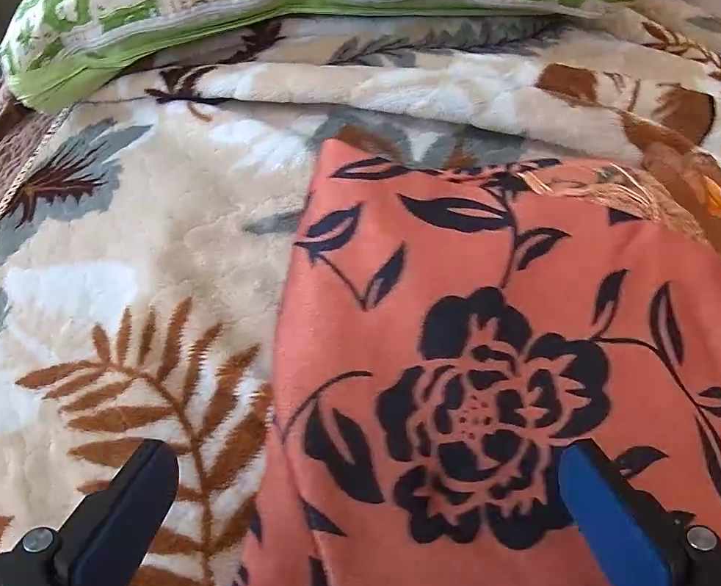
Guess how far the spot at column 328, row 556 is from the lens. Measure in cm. roughly 10 cm
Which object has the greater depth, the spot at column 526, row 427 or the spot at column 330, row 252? the spot at column 330, row 252
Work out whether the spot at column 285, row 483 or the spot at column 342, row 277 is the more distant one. the spot at column 342, row 277
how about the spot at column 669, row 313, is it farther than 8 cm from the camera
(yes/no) yes
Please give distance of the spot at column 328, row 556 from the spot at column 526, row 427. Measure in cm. roughly 7 cm
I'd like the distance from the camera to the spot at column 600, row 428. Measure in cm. roughly 12 cm
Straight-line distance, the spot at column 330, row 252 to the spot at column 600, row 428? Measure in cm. roughly 10 cm
